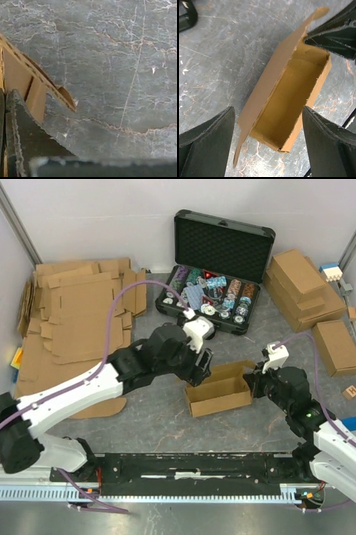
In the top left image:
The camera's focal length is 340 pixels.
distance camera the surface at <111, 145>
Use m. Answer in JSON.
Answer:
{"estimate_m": 0.239}
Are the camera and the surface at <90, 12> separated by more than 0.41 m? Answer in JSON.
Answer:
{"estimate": false}
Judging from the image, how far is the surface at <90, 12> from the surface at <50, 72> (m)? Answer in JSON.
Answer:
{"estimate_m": 0.055}
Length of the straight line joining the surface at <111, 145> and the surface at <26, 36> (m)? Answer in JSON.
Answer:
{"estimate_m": 0.100}
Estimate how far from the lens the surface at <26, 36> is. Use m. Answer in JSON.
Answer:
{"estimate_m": 0.254}
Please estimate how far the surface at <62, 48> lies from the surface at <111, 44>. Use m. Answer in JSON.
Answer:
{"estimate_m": 0.035}
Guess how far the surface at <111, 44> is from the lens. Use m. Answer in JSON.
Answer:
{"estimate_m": 0.252}
